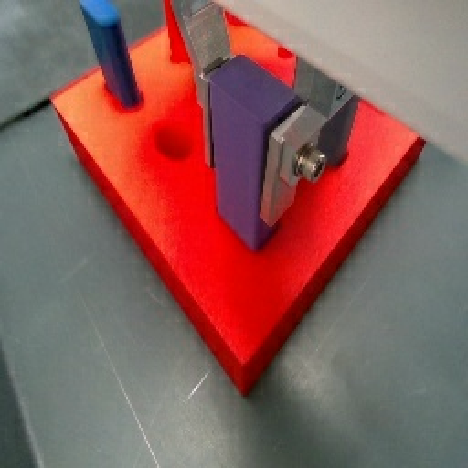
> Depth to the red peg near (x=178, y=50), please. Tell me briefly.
9.8 inches or so.
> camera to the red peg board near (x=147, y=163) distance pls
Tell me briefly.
Estimated at 7.8 inches.
